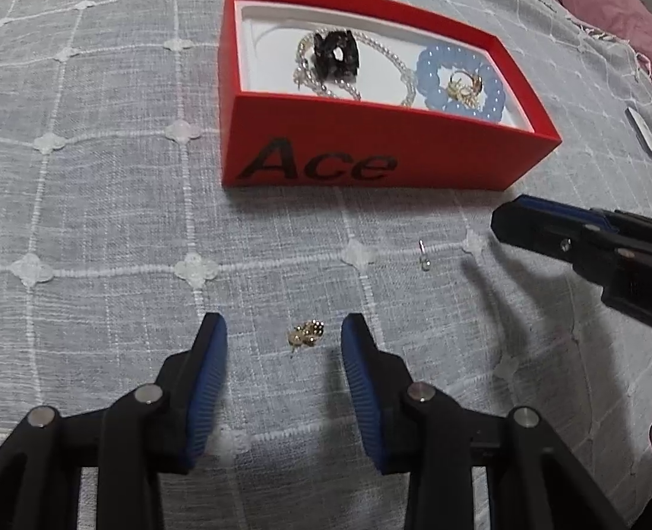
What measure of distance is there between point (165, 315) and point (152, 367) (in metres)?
0.021

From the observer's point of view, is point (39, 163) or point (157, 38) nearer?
point (39, 163)

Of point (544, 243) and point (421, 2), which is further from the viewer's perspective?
point (421, 2)

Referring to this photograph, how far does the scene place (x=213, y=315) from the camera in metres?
0.119

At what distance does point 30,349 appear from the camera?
0.105 meters

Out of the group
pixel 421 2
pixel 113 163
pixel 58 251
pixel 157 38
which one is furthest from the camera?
pixel 421 2

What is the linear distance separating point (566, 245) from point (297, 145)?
0.381ft

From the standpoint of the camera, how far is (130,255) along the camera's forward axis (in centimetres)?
13.3

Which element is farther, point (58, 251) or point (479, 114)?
point (479, 114)

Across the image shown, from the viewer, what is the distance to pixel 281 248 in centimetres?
15.6

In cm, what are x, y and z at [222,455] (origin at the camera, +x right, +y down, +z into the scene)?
(-3.6, 7.1, 11.9)

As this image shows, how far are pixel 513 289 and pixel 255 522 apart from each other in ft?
0.564

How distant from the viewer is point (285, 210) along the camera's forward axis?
0.162 metres

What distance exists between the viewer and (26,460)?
0.159 feet

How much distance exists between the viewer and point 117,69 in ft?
0.520

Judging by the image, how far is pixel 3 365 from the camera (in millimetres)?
98

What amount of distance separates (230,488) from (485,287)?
153 millimetres

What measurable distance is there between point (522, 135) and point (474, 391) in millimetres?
126

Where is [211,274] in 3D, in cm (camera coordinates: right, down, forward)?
(-4.6, 0.4, 14.2)

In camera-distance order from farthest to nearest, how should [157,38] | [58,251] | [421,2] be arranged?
[421,2] > [157,38] > [58,251]

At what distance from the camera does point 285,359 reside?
14.0cm

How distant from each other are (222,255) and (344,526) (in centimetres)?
12.6

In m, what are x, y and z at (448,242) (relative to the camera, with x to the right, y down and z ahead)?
(0.065, -0.011, 0.185)
